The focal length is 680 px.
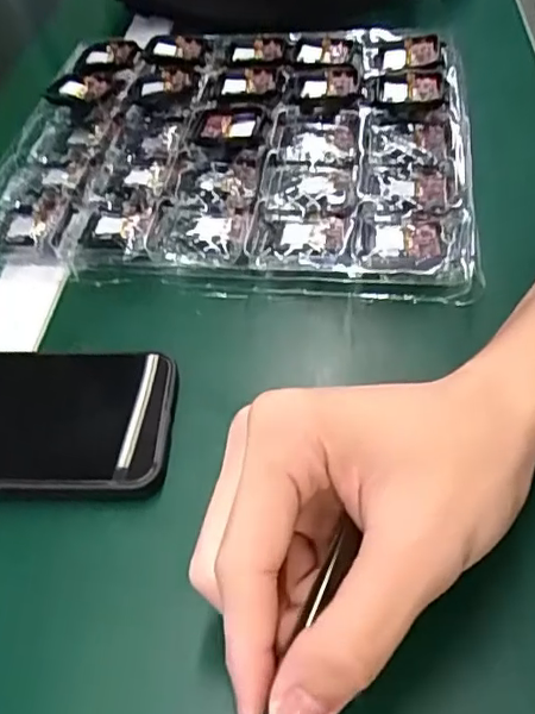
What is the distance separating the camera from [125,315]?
0.37 m

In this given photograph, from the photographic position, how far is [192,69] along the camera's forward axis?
1.592 ft

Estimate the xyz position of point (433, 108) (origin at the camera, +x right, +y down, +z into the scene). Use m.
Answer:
(0.104, -0.155, 0.438)

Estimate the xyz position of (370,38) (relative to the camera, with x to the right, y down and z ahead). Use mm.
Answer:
(72, -224, 495)

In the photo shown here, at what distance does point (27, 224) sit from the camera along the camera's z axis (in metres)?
0.41

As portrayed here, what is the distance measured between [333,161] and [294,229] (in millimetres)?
68

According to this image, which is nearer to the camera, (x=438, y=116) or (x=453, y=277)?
(x=453, y=277)

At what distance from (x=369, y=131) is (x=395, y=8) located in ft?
0.84

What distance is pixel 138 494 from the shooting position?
0.926 feet

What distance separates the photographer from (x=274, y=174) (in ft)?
1.37

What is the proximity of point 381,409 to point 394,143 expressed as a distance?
0.26m

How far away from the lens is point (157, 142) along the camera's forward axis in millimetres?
449

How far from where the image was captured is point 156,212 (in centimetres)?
38.9

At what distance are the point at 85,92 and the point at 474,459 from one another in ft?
1.33

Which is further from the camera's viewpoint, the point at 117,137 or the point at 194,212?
the point at 117,137

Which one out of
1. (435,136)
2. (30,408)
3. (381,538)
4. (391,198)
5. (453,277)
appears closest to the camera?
(381,538)

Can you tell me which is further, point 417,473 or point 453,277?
point 453,277

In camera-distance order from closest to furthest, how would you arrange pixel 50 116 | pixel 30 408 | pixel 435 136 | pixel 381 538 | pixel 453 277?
1. pixel 381 538
2. pixel 30 408
3. pixel 453 277
4. pixel 435 136
5. pixel 50 116

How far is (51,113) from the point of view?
18.87 inches

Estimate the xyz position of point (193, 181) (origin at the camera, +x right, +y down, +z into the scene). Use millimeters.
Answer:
(-45, -105, 414)

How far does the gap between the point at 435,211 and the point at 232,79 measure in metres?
0.18

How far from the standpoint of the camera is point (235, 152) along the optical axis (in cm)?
42.0

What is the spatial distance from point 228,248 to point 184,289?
0.106ft
